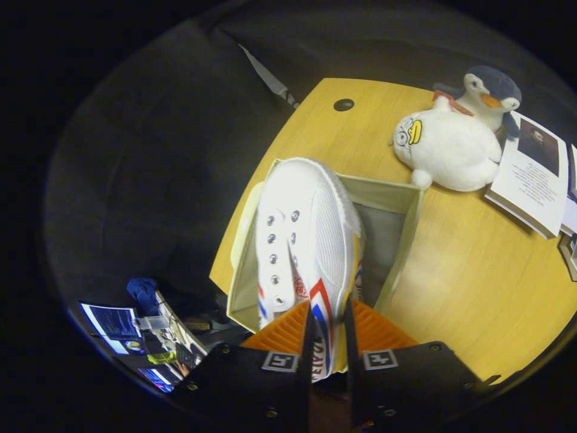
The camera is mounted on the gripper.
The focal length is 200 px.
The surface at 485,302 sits 0.19 meters from the camera.
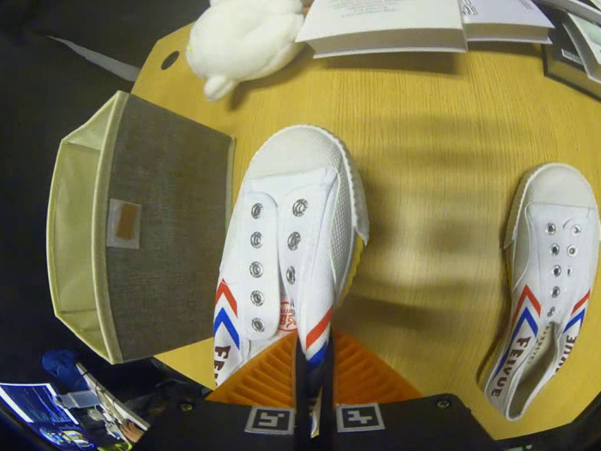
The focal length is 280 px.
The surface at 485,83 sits 0.21 meters from the camera.
